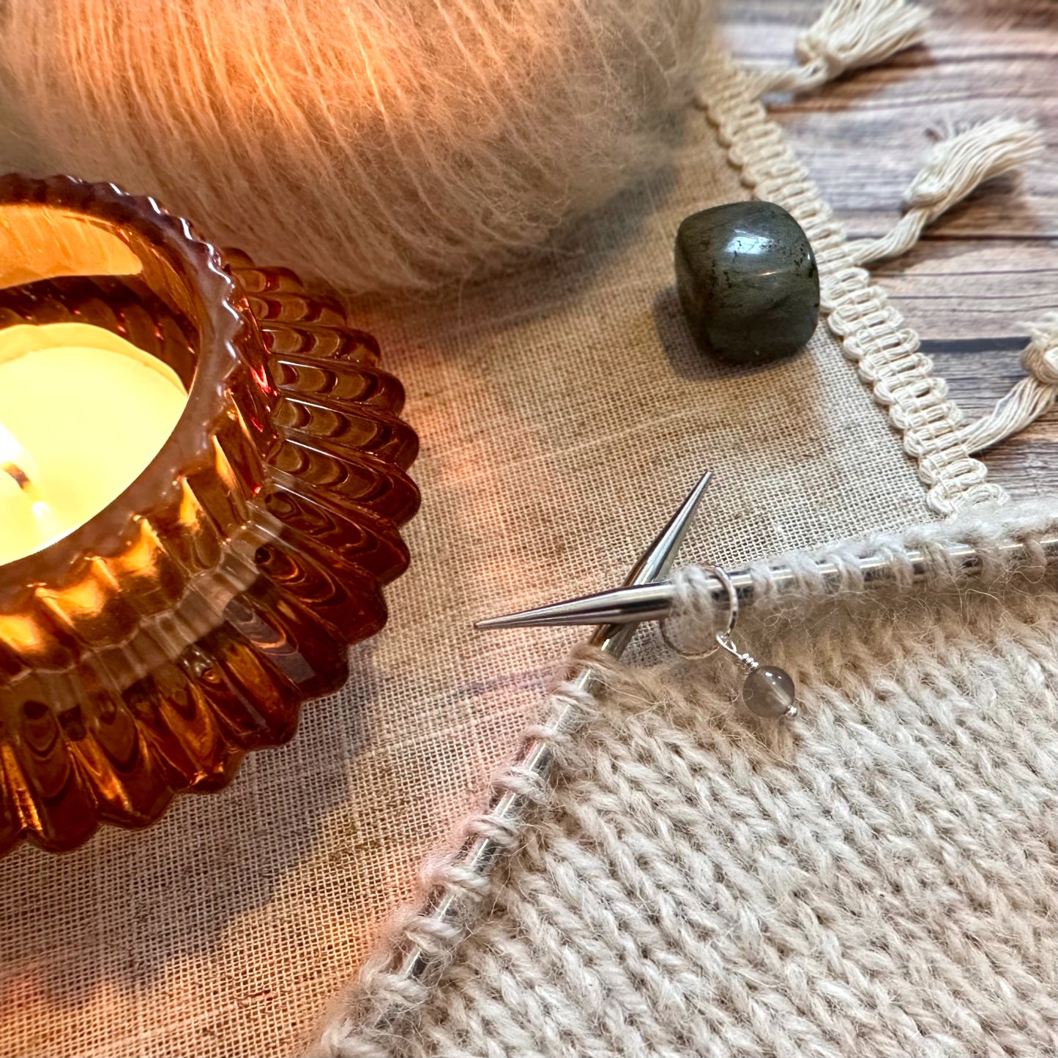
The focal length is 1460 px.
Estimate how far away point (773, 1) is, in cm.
24.7
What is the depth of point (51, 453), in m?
0.177
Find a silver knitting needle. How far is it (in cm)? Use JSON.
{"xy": [561, 725], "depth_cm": 17.9}
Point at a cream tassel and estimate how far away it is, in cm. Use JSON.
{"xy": [952, 179], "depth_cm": 21.8}
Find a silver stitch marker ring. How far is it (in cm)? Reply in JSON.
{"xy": [760, 677], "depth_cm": 18.1}
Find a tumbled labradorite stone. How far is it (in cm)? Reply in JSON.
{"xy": [746, 280], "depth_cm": 19.9}
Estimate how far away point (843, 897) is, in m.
0.174
